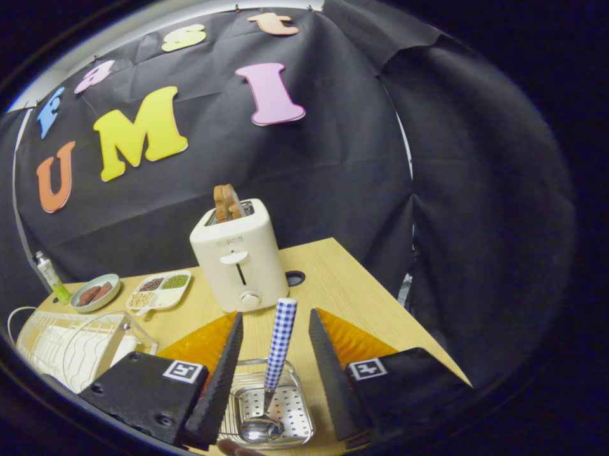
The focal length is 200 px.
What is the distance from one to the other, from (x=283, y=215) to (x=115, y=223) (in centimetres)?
56.8

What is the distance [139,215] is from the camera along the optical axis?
1.557 feet

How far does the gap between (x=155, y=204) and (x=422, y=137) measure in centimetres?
85.2

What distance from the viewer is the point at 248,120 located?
492 mm

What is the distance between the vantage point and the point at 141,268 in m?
0.51

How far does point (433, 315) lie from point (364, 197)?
595 millimetres

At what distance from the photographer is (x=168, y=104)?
1.333 feet

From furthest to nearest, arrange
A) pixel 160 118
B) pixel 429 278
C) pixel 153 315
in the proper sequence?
pixel 429 278 > pixel 160 118 > pixel 153 315

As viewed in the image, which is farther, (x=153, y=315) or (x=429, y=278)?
(x=429, y=278)

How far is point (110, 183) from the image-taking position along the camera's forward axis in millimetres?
415

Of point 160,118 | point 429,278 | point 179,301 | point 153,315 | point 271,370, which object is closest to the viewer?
point 271,370

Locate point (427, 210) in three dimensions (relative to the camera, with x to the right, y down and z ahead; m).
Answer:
(0.423, -0.070, 0.603)

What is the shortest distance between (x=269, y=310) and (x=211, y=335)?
0.719 feet

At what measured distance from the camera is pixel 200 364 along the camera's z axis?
0.07 meters

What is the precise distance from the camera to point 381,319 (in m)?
0.25

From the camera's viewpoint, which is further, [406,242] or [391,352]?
[406,242]

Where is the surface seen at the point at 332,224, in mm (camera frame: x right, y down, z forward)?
(89, -13, 641)

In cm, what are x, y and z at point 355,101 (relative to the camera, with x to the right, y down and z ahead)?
(18.8, -47.7, 53.4)

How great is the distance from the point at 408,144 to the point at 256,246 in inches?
25.32

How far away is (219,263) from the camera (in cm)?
24.3

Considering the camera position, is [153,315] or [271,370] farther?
[153,315]

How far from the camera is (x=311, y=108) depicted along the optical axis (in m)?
0.53

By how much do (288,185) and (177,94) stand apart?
1.692ft
